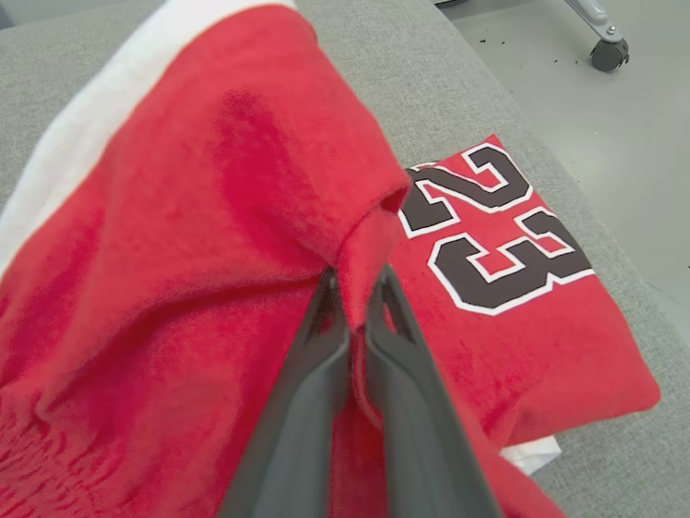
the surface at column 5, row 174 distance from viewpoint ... 9 inches
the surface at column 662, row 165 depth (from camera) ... 28 inches
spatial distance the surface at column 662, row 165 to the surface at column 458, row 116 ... 25 inches
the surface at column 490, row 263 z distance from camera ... 7 inches
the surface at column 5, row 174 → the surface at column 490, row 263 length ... 9 inches
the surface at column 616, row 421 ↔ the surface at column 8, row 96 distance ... 14 inches
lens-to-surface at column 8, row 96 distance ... 10 inches
